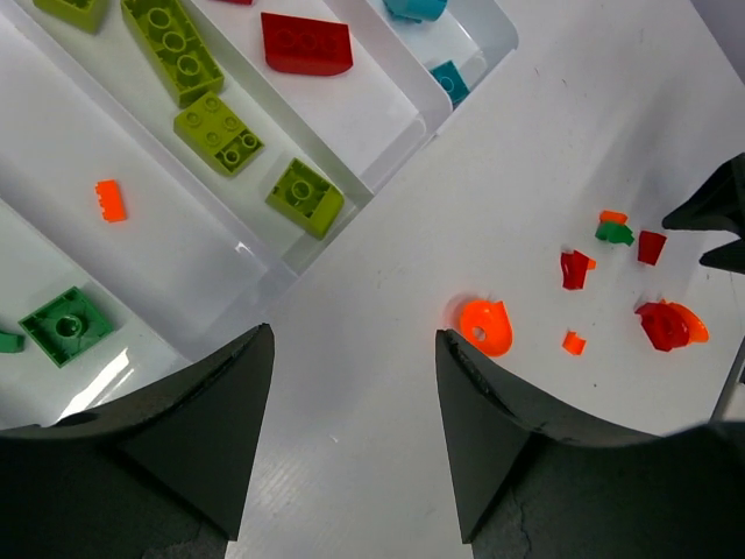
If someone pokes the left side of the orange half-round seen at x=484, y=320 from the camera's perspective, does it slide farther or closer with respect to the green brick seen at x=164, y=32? farther
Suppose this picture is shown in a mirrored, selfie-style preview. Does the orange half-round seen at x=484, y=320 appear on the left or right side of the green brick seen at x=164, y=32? left
